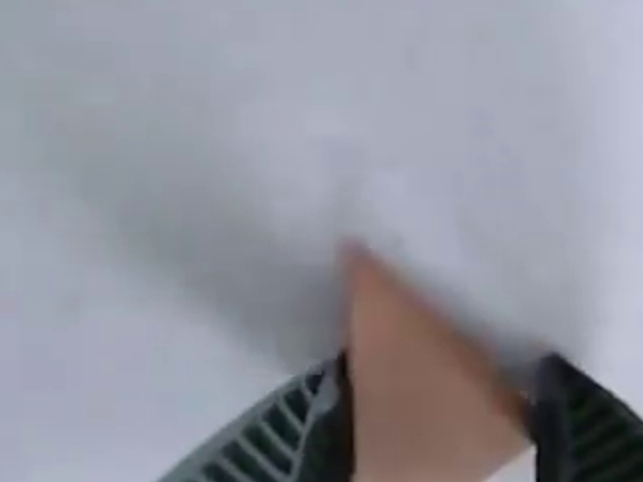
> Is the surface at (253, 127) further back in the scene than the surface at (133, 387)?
no
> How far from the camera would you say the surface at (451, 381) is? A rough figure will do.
11 centimetres
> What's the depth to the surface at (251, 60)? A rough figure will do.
10 centimetres
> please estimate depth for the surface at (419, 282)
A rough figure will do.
11 centimetres
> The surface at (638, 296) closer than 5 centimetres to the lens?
no
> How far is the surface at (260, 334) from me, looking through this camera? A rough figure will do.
12 centimetres
